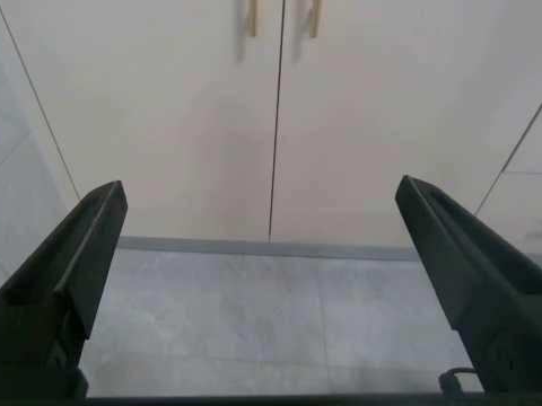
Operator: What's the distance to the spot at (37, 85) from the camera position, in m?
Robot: 0.54 m
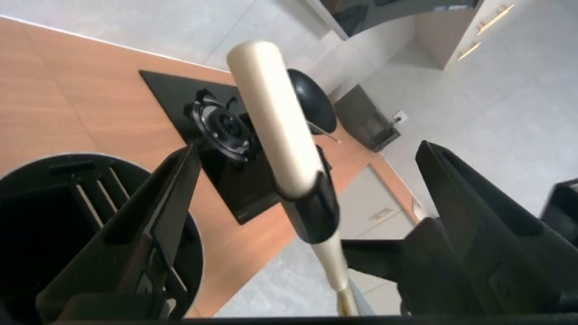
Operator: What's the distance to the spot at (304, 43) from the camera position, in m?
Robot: 0.99 m
